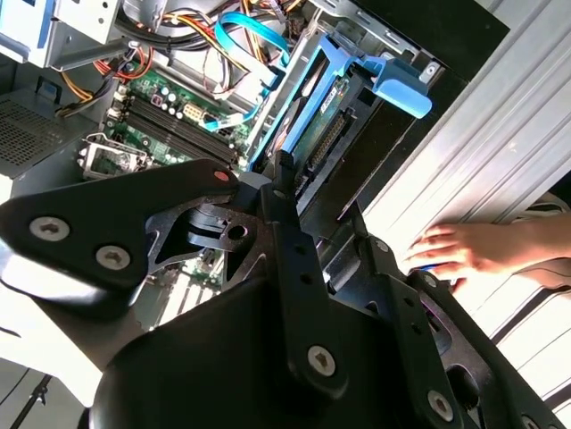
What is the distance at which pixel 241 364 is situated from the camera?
0.065 m

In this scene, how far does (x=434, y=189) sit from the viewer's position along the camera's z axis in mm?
459

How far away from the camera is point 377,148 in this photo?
0.140 metres

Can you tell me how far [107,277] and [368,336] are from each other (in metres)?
0.060

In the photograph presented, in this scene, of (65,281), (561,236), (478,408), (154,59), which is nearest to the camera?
(65,281)

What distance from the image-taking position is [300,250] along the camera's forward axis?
9.4cm

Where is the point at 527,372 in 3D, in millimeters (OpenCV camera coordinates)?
(420, 275, 603)

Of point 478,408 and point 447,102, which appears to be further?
point 447,102

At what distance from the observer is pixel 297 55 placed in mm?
245

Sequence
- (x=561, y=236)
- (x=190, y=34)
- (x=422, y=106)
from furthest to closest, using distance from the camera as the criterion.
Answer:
(x=561, y=236), (x=190, y=34), (x=422, y=106)

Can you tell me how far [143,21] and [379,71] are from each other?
272 millimetres

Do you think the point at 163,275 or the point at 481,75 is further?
the point at 163,275

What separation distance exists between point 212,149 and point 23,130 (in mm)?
186

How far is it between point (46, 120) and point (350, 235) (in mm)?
383

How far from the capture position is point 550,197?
489mm

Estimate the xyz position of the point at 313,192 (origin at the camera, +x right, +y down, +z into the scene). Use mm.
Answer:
(12, -8, 147)

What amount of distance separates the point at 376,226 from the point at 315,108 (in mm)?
356

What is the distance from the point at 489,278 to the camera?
1.469 ft

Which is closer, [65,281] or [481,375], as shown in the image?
[65,281]

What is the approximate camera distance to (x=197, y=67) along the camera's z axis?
38.6 cm

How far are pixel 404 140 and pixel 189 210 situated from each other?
18.7 centimetres

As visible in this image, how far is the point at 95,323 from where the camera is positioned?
0.217 feet

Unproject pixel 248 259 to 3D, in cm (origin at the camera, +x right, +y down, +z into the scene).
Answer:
(-1.1, 1.4, 10.5)
